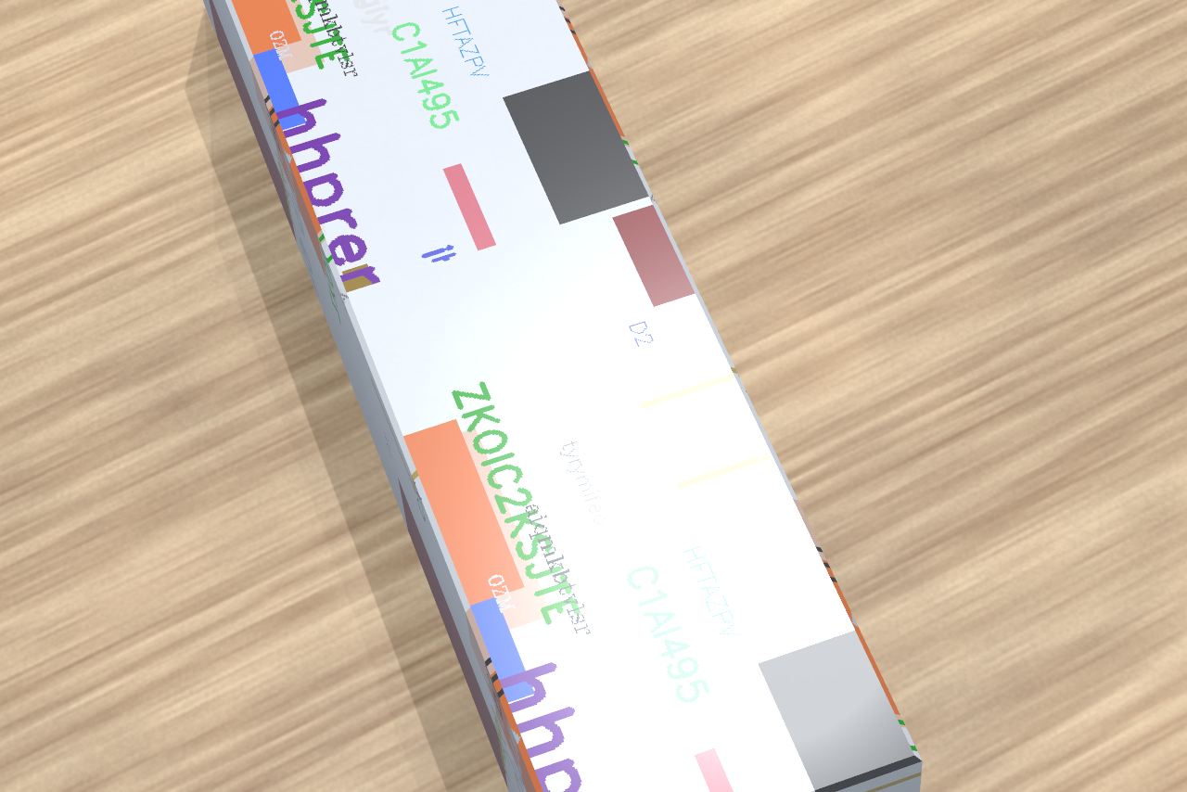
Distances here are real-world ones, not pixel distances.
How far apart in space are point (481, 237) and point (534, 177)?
1.3 centimetres

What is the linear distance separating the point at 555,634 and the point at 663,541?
0.020 meters

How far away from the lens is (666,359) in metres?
0.440

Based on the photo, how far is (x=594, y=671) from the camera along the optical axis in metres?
0.413

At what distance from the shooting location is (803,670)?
41.1cm

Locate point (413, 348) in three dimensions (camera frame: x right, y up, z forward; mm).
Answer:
(-26, 7, 444)

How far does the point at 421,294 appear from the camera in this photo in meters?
0.449

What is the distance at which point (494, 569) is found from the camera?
0.422 m

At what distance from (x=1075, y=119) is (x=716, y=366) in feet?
0.327

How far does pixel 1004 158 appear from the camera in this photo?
0.503m

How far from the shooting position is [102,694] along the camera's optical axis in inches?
17.93

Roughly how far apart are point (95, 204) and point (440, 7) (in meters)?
0.070

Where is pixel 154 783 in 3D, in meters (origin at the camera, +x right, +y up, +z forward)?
(-0.063, -0.056, 0.447)

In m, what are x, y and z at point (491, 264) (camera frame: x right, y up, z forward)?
(-0.015, 0.019, 0.451)

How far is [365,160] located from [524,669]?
3.56 inches

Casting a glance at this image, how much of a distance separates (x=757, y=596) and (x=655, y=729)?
2.4 centimetres

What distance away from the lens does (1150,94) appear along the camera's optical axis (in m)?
0.508

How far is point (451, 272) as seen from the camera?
0.451 m
